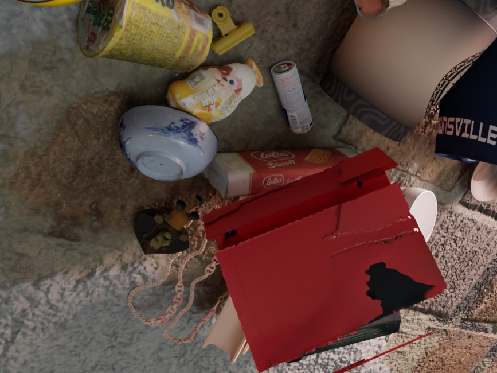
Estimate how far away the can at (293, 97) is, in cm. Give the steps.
Edges: (281, 61), (304, 133)
Real size ≈ 9.7 cm
Size in pixels = √((304 - 281)² + (133 - 61)²) = 76 px
Focal length ≈ 530 px
Distance = focal length · real size / size in pixels = 530 · 9.7 / 76 = 67.6 cm
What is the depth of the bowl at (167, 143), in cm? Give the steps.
Edges: (119, 143), (217, 143)
Real size ≈ 11.0 cm
Size in pixels = 217 - 119 = 98 px
Distance = focal length · real size / size in pixels = 530 · 11.0 / 98 = 59.5 cm
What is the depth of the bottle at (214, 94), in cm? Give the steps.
Edges: (170, 106), (256, 64)
Real size ≈ 11.0 cm
Size in pixels = √((256 - 170)² + (106 - 64)²) = 96 px
Distance = focal length · real size / size in pixels = 530 · 11.0 / 96 = 60.7 cm
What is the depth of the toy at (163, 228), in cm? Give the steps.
Edges: (135, 219), (198, 219)
Real size ≈ 7.9 cm
Size in pixels = 198 - 135 = 63 px
Distance = focal length · real size / size in pixels = 530 · 7.9 / 63 = 66.5 cm
